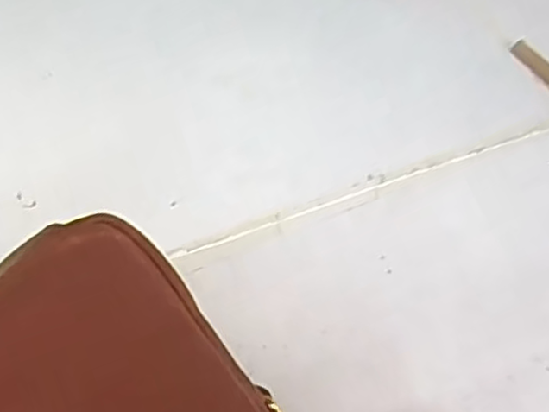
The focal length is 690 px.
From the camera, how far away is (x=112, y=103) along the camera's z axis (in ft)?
1.178

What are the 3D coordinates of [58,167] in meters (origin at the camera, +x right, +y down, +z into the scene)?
(-0.108, -0.019, 0.333)

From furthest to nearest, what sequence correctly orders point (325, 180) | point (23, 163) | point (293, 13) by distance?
1. point (293, 13)
2. point (325, 180)
3. point (23, 163)

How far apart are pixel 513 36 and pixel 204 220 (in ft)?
0.774

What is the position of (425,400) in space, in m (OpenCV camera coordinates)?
(0.060, 0.080, 0.301)

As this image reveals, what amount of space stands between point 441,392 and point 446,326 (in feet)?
0.104

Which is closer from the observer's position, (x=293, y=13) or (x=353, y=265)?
(x=353, y=265)

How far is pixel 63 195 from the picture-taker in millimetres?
325

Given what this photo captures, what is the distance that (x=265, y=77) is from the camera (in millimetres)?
394

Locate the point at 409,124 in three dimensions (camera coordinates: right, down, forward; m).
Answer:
(0.071, -0.044, 0.393)

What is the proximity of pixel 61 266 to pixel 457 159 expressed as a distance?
0.246 metres

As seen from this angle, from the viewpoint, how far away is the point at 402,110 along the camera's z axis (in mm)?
401

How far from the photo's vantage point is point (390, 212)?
35.5cm

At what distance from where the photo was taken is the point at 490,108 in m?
0.414

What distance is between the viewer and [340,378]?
0.986 ft

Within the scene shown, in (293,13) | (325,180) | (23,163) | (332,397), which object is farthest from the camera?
(293,13)

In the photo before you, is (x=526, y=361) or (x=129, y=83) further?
(x=129, y=83)

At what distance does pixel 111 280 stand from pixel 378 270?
16.0 centimetres

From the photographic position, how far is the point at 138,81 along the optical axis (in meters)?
0.370

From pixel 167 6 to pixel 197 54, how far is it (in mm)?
46

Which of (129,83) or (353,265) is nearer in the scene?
(353,265)

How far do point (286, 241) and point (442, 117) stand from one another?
12.6 centimetres

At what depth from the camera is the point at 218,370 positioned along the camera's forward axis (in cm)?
21.8
